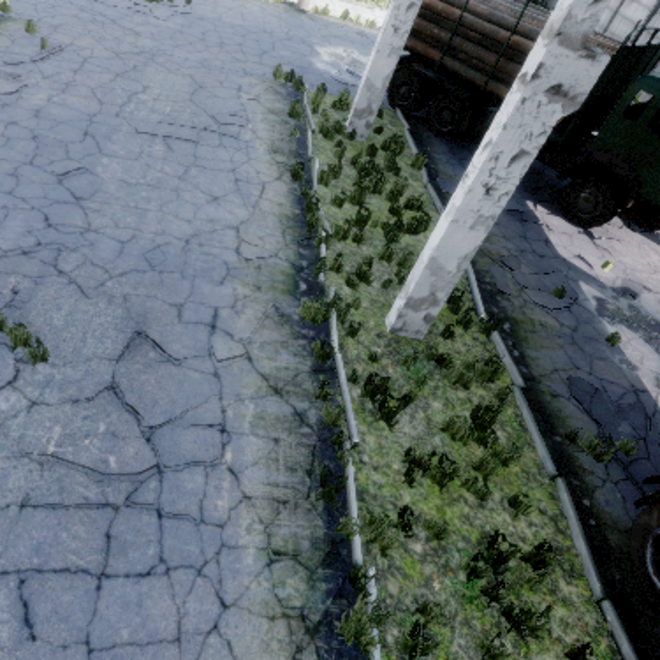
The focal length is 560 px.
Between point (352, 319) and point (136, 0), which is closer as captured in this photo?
point (352, 319)

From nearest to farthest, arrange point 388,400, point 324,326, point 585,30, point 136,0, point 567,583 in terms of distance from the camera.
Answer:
point 585,30 → point 567,583 → point 388,400 → point 324,326 → point 136,0

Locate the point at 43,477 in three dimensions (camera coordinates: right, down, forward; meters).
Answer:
(-3.11, 1.57, 6.01)

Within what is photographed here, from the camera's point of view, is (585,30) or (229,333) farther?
(229,333)

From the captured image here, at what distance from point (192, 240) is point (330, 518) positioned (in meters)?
5.07

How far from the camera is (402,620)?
6.55 metres

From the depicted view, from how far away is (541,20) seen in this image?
14.3 metres

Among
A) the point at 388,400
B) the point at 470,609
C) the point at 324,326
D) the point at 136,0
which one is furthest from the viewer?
the point at 136,0

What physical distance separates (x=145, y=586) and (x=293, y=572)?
5.05 feet

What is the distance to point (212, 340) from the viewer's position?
814 cm

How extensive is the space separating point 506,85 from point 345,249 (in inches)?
282

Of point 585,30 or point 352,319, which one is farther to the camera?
point 352,319

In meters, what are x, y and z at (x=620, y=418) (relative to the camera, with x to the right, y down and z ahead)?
(4.51, 1.28, 10.02)

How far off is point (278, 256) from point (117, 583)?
5.86 metres

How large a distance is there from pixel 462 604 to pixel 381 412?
2388mm

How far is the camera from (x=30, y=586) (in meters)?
5.39

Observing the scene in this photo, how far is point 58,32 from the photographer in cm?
1368

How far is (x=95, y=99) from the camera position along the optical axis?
11.8 meters

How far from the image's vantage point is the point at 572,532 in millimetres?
8071

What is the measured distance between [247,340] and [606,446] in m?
5.29

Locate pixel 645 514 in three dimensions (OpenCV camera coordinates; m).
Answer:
(3.72, 2.13, 7.88)

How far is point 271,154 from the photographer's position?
41.2 ft

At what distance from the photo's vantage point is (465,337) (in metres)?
10.2
